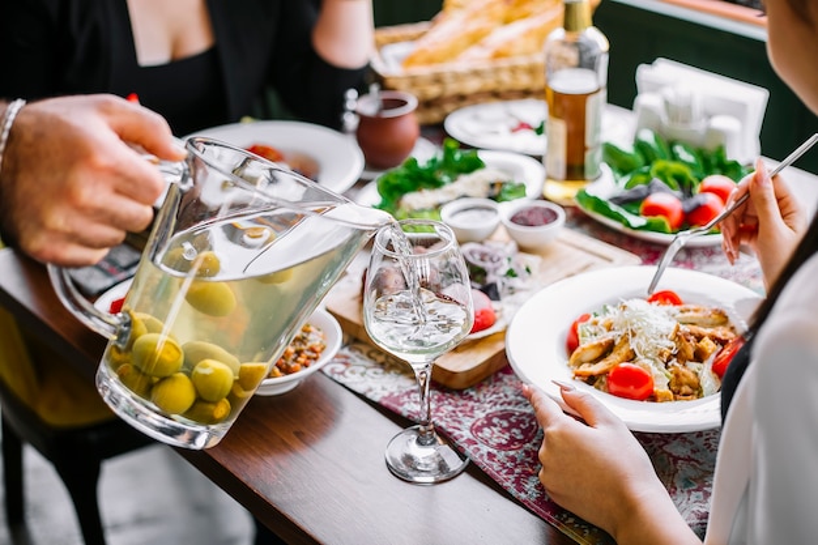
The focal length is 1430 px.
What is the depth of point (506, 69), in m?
1.921
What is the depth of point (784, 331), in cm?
95.6
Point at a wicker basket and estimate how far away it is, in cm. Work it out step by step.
Location: (456, 77)
Endpoints: (371, 66), (544, 88)
Apparent span = sqrt((544 - 371)^2 + (88 - 66)^2) = 174 px
Real span: about 23.4 cm
Depth = focal length * real span / apparent span = 1430 * 23.4 / 174 = 192.3 cm
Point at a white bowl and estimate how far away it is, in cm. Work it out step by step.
Location: (319, 363)
Endpoints: (272, 395), (337, 320)
Apparent span = sqrt((337 - 272)^2 + (395 - 320)^2) = 99 px
Real span: about 9.5 cm
Depth = focal length * real span / apparent span = 1430 * 9.5 / 99 = 137.2 cm
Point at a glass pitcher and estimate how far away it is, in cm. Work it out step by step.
Location: (218, 289)
Endpoints: (127, 420), (302, 177)
Apparent span = sqrt((302 - 127)^2 + (420 - 177)^2) = 299 px
Real span: about 24.2 cm
Depth = focal length * real span / apparent span = 1430 * 24.2 / 299 = 115.7 cm
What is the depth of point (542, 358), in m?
1.339
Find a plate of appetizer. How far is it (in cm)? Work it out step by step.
Location: (634, 343)
Endpoints: (506, 335), (733, 348)
Apparent span = sqrt((733 - 506)^2 + (348 - 335)^2) = 227 px
Real span: about 21.2 cm
Depth = focal length * real span / apparent span = 1430 * 21.2 / 227 = 133.6 cm
